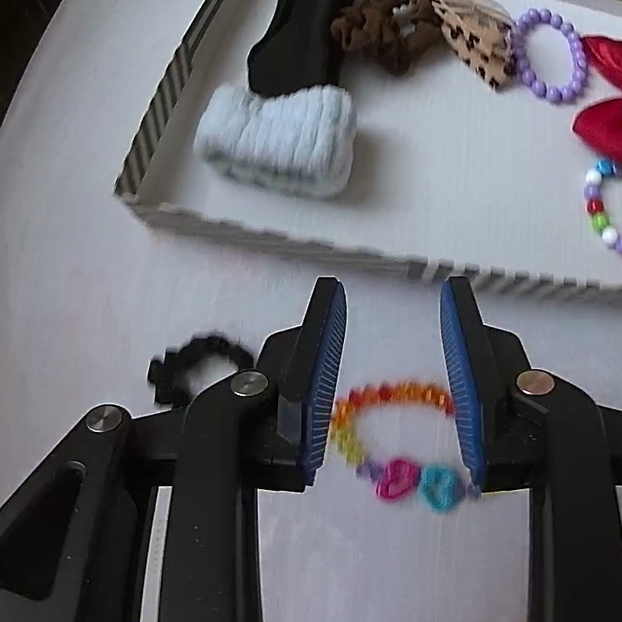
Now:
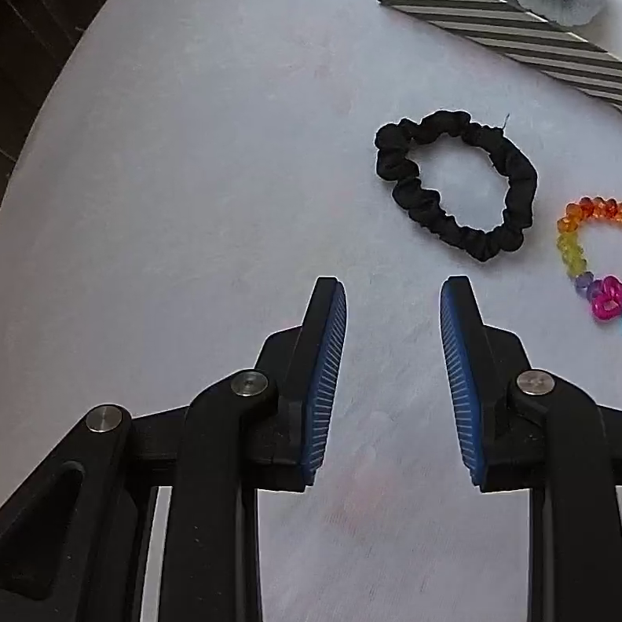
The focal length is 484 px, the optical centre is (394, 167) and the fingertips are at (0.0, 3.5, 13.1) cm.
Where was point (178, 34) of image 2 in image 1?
out of view
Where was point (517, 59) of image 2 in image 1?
[276, 252]
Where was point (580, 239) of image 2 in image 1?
[358, 428]
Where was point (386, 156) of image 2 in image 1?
[160, 388]
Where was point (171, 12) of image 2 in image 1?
out of view
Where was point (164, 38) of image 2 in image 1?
out of view
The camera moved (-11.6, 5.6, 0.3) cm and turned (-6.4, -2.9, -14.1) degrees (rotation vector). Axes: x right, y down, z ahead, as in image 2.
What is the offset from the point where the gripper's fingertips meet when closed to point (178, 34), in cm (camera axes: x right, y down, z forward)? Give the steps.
Same point in image 1: out of view, so can't triangulate
Depth by eye ≈ 22.3 cm
Right of the camera ≈ -11.0 cm
Down from the camera ≈ -6.7 cm
From the fingertips = (right, down, depth) - fingertips = (-11.0, -6.7, 22.3) - (0.0, 3.5, 13.1) = (-11.0, -10.2, 9.2) cm
Between the fingers? no
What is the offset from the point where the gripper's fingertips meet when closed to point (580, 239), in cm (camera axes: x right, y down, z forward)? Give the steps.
Same point in image 1: (358, 428)
Lens distortion: too large to triangulate
Depth by eye ≈ 20.6 cm
Right of the camera ≈ 8.4 cm
Down from the camera ≈ 3.3 cm
From the fingertips = (right, down, depth) - fingertips = (8.4, 3.3, 20.6) - (0.0, 3.5, 13.1) = (8.4, -0.2, 7.5) cm
Between the fingers? no
